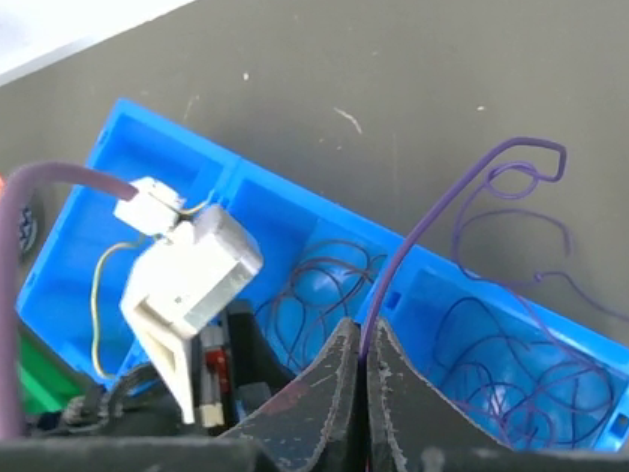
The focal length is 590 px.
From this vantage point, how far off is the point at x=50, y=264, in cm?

52.2

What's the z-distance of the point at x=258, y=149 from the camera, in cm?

57.8

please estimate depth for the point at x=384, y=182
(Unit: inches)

19.7

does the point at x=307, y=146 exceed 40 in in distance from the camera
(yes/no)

no

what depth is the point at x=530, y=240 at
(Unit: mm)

426

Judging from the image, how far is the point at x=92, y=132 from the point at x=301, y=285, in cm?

35.1

